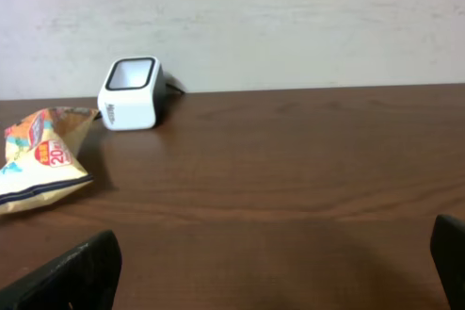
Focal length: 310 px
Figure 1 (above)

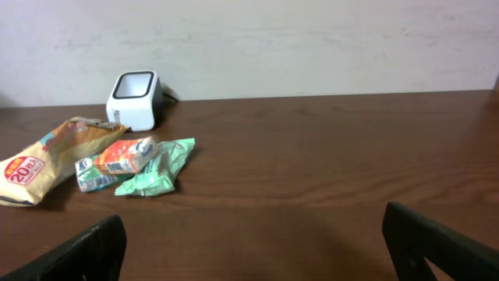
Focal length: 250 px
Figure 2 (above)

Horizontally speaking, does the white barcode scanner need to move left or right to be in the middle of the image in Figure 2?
Right
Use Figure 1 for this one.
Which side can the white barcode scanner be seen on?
Left
